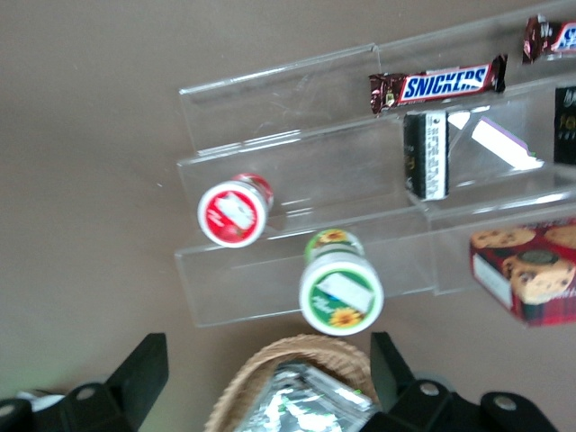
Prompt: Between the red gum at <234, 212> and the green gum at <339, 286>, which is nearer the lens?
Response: The green gum

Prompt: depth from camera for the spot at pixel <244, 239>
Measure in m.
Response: About 0.29m

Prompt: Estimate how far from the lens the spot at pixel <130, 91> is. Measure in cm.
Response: About 43cm

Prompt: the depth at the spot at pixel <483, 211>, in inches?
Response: About 12in

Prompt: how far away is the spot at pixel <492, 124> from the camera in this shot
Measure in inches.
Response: About 16in

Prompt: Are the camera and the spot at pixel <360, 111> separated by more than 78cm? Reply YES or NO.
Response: NO

